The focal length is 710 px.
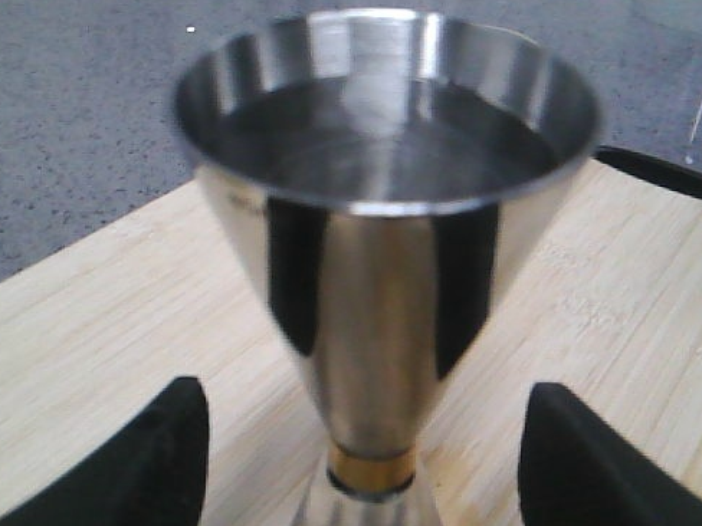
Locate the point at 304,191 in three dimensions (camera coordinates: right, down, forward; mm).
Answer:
(-5, -8, 82)

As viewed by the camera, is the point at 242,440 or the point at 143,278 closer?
the point at 242,440

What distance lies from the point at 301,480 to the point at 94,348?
7.3 cm

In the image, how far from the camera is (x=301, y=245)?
6.6 centimetres

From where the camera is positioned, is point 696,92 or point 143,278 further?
point 696,92

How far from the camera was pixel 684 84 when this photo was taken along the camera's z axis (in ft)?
1.252

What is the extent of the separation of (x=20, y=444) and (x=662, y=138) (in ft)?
0.975

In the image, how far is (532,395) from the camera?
0.364ft

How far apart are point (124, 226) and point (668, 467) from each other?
0.597ft

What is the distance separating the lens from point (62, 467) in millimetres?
174

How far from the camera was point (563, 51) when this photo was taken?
41.4 centimetres

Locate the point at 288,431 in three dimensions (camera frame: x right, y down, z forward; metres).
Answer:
(-0.016, 0.042, 0.182)

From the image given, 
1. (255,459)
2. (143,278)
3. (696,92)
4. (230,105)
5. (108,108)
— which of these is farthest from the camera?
(696,92)

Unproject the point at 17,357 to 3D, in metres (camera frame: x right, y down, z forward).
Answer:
(-0.091, 0.026, 0.201)

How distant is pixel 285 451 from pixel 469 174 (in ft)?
0.375

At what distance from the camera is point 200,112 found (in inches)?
3.15

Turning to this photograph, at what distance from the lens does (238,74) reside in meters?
0.086

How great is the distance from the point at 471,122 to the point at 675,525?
50 millimetres

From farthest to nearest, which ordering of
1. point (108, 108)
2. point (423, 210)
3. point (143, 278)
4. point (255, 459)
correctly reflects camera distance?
point (108, 108)
point (143, 278)
point (255, 459)
point (423, 210)

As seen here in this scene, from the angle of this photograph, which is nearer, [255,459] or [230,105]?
[230,105]

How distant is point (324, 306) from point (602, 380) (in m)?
0.144

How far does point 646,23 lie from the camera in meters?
0.450

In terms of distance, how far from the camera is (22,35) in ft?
1.362
